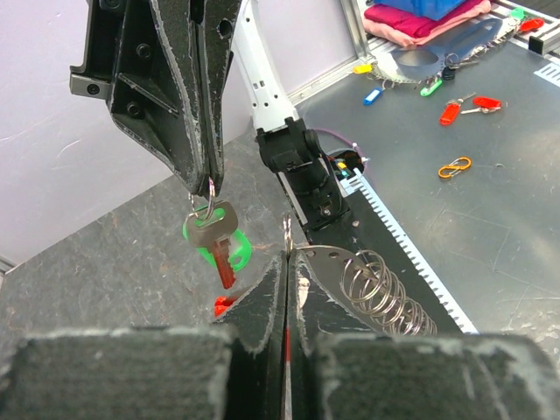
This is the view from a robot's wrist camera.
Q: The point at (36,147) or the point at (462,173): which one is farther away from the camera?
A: point at (36,147)
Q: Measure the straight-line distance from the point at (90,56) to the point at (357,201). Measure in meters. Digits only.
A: 0.476
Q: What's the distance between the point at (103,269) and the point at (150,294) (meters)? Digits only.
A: 0.168
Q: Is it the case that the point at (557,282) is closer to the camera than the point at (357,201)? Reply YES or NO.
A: YES.
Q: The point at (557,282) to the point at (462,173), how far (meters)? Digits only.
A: 0.201
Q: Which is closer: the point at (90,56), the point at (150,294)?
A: point at (90,56)
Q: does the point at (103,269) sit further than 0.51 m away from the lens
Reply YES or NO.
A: YES.
